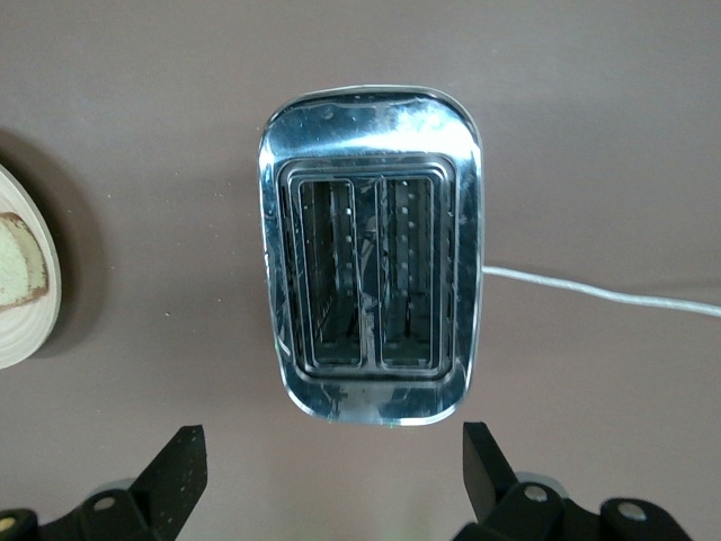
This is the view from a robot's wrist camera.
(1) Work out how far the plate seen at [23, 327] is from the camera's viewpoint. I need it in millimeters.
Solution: 534
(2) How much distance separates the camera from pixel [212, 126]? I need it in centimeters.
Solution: 46.6
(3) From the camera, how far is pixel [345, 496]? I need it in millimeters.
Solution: 599
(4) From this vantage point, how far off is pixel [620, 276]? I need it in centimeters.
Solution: 46.6
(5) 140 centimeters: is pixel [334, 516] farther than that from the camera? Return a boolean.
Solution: False
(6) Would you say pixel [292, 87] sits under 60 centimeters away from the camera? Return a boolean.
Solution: True
